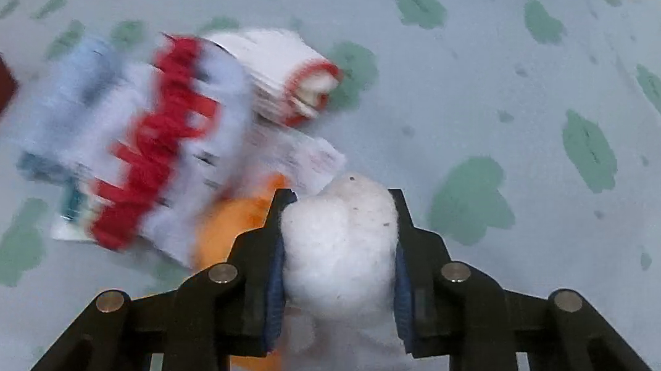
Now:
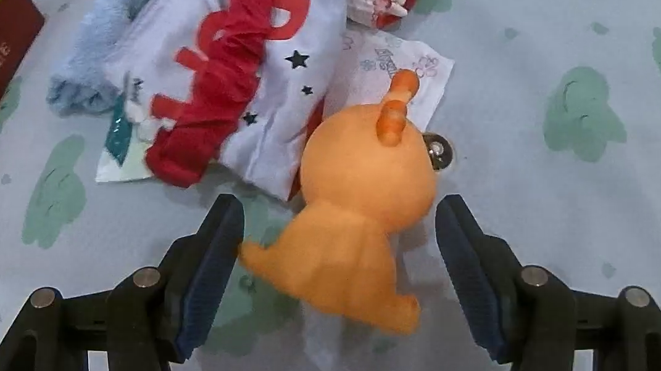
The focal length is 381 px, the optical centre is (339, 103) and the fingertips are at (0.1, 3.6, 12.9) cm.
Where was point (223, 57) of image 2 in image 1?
[146, 152]
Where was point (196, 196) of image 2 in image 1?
[131, 257]
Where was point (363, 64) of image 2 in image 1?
[266, 159]
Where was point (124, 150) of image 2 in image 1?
[75, 216]
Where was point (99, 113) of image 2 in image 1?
[58, 182]
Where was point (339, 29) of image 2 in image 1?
[241, 132]
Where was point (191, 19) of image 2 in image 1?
[126, 119]
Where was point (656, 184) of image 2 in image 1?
[543, 266]
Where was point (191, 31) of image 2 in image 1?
[124, 129]
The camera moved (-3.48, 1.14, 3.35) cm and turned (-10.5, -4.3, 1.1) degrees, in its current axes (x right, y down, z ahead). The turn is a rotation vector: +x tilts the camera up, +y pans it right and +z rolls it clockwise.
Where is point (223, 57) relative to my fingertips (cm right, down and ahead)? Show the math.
Same point in image 1: (146, 152)
Lens distortion: too large to triangulate
Depth ≈ 13.5 cm
Right of the camera ≈ -4.3 cm
Down from the camera ≈ -1.7 cm
Offset = (right, down, depth) - fingertips = (-4.3, -1.7, 13.5) - (0.1, 3.6, 12.9) = (-4.4, -5.3, 0.6) cm
Between the fingers? no
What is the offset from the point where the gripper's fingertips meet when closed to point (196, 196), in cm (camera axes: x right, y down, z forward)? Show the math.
Same point in image 1: (131, 257)
Lens distortion: too large to triangulate
Depth ≈ 15.7 cm
Right of the camera ≈ -6.4 cm
Down from the camera ≈ 4.1 cm
Offset = (right, down, depth) - fingertips = (-6.4, 4.1, 15.7) - (0.1, 3.6, 12.9) = (-6.5, 0.5, 2.8) cm
Between the fingers? no
